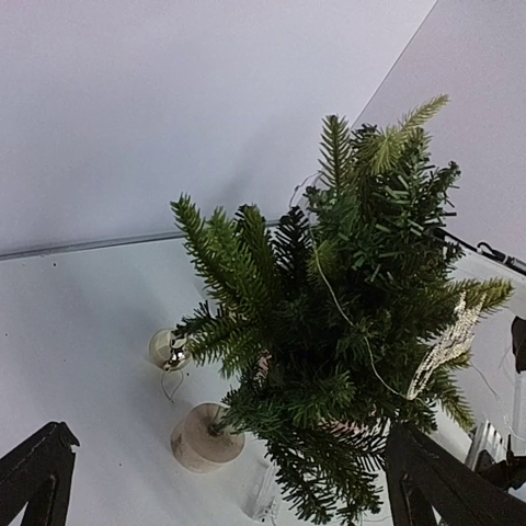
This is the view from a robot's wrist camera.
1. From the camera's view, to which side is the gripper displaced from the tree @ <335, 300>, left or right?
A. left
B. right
A
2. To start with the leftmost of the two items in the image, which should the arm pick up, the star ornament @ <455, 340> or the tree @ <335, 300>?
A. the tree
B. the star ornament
A
